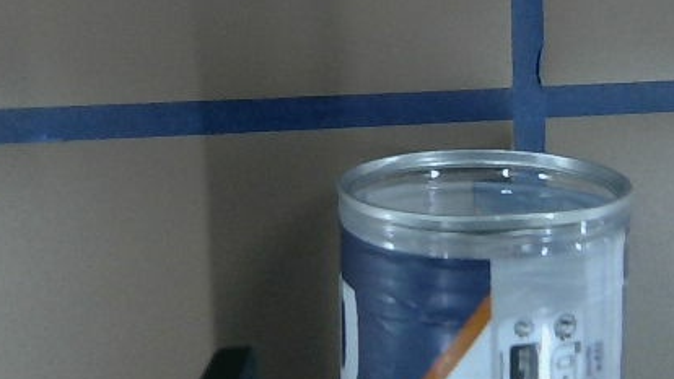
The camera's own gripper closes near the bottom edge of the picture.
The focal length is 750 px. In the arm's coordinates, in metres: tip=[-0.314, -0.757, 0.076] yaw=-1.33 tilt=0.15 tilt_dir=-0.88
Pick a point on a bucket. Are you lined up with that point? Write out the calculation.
Bucket: pixel (484, 252)
Going straight down, the gripper lands at: (474, 351)
Offset right in the image ~ 0.002 m
Offset up in the image ~ 0.022 m
Image right, in the arm's axes = (cos(yaw), sin(yaw)) = (cos(-1.33), sin(-1.33)) = (0.238, -0.971)
Image up, in the arm's axes = (-sin(yaw), cos(yaw)) = (0.971, 0.238)
Move = offset right * image right + offset up * image up = 0.002 * (0.238, -0.971) + 0.022 * (0.971, 0.238) = (0.022, 0.003) m
Goal = tip + move = (-0.314, -0.757) + (0.022, 0.003) = (-0.292, -0.754) m
Length of the move = sqrt(0.022**2 + 0.003**2) = 0.022 m
Lined up (within 0.02 m)? 0.022 >= 0.02, so no
